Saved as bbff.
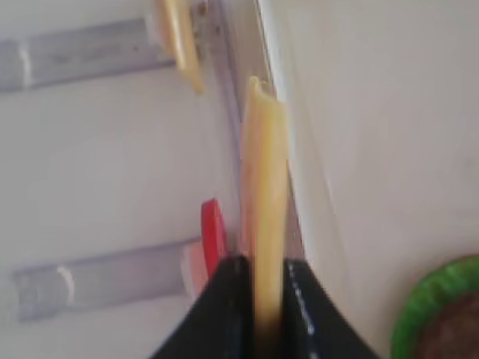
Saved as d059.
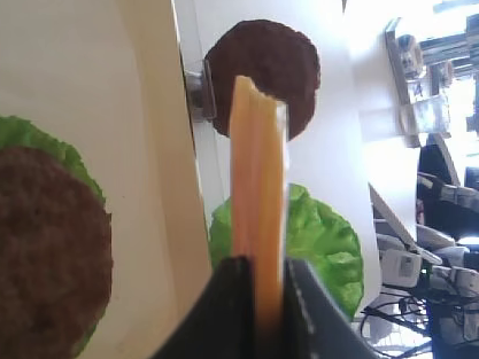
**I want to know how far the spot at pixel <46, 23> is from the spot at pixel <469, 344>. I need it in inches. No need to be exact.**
Roughly 99 in

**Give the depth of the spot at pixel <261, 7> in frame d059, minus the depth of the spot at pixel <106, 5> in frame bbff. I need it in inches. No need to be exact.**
7 in

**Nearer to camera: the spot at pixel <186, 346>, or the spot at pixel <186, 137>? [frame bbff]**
The spot at pixel <186, 346>

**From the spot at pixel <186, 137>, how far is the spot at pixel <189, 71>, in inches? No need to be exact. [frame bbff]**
Roughly 3 in

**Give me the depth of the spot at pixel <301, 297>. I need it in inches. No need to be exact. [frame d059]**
Roughly 4 in

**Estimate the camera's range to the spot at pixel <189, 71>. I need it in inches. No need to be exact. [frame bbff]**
Roughly 12 in

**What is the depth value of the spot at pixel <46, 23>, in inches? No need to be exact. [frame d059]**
Roughly 12 in

